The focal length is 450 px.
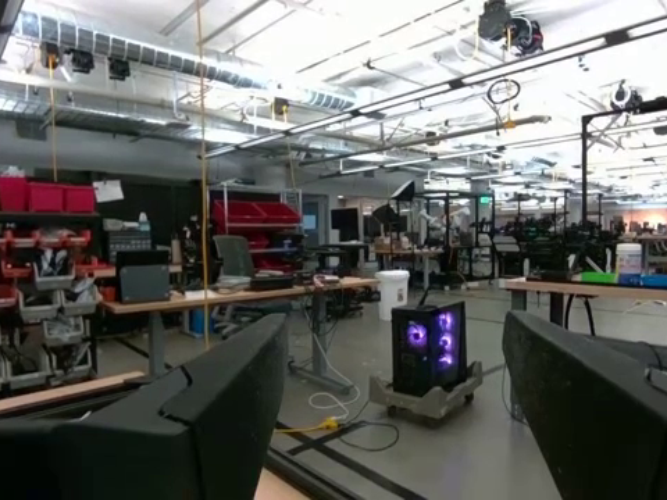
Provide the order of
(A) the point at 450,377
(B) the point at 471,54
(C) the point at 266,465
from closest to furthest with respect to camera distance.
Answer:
(C) the point at 266,465 → (A) the point at 450,377 → (B) the point at 471,54

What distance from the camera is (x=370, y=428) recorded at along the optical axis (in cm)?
222.8

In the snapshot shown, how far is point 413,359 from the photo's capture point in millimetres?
2402

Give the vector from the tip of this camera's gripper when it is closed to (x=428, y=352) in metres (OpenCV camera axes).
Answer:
(0.487, 0.517, 2.229)

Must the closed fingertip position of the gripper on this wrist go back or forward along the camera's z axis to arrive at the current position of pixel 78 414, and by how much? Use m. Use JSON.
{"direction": "forward", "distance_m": 0.561}

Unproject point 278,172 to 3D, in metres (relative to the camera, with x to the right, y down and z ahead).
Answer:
(-0.601, -0.852, 5.003)

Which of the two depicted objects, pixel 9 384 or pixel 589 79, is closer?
pixel 9 384

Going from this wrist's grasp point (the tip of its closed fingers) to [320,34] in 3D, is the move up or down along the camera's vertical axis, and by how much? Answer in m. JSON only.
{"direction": "up", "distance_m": 1.715}

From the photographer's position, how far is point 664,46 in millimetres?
3316

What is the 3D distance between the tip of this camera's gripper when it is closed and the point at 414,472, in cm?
194.7

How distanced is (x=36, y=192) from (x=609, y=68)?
4209 mm

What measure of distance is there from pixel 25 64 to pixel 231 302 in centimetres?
284.0

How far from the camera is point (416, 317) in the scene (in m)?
2.392

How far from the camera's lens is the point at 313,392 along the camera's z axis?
2696mm

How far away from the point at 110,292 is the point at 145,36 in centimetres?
209.6

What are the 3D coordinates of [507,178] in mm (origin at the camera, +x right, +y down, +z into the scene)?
(1875, -767, 4746)

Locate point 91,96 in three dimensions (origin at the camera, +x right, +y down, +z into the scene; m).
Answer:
(-2.131, -1.352, 4.012)

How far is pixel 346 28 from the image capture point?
342.0cm

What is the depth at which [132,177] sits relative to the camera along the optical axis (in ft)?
14.704

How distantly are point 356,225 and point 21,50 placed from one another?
10.148 feet

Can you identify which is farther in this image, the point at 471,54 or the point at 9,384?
the point at 471,54

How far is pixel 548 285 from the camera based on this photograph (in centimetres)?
175.3

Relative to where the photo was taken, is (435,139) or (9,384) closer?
(9,384)

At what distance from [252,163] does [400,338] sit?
3.141 m

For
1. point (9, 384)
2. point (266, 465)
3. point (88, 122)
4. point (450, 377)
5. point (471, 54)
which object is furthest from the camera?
point (88, 122)

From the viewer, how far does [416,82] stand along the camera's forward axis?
428.9cm

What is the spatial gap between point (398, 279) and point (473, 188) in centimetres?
158.3
